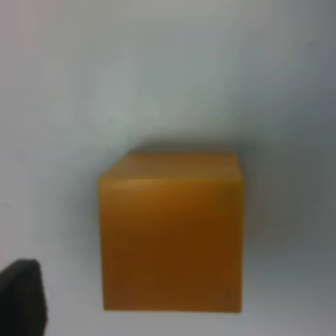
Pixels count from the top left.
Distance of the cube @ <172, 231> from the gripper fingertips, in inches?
About 0.5 inches straight-line.
